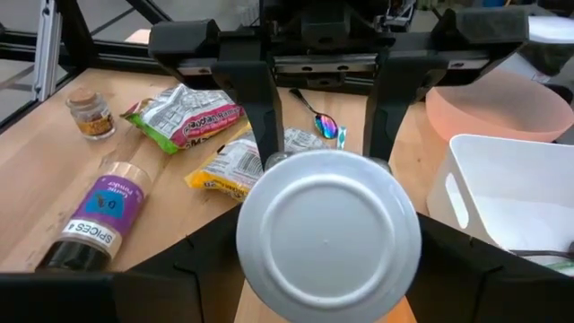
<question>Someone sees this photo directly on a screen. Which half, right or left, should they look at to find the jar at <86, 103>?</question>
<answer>Left.</answer>
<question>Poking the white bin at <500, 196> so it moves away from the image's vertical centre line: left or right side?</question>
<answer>Left.</answer>
